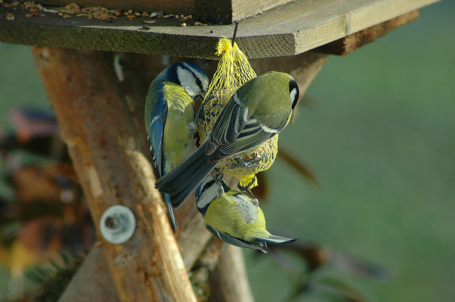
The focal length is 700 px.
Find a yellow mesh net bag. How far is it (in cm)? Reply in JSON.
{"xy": [219, 97], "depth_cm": 46.2}
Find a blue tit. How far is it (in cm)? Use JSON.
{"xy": [172, 116], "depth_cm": 49.7}
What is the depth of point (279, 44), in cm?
44.6
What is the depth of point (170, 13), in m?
0.498
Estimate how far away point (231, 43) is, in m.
0.439
